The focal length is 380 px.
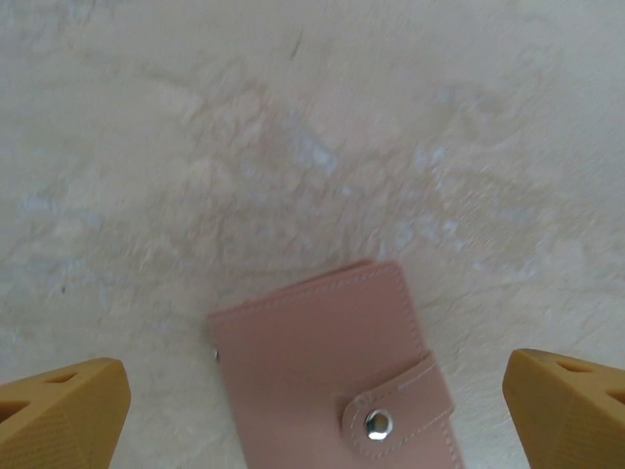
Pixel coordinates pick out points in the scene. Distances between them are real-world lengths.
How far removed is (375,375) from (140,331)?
9.9 centimetres

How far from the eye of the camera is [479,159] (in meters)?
0.170

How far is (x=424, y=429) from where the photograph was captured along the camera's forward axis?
0.458 ft

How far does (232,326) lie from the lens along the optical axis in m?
0.143

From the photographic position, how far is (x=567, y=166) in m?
0.169

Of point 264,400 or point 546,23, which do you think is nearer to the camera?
point 264,400

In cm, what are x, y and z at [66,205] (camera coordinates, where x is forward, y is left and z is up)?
(16.8, 10.8, 1.2)

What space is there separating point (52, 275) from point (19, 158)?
56 mm

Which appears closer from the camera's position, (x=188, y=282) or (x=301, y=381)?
(x=301, y=381)

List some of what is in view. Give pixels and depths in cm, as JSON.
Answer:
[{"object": "wallet", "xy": [327, 376], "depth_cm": 14.0}]

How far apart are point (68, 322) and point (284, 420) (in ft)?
0.331

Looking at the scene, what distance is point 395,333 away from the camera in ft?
0.469

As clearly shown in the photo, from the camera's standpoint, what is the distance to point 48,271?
164 mm

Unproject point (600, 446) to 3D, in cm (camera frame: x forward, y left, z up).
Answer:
(6.5, -5.0, -3.7)

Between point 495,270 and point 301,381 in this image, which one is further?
point 495,270

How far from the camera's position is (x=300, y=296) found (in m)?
0.144

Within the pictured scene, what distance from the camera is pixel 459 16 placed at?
179 millimetres

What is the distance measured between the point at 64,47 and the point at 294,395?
0.618 feet
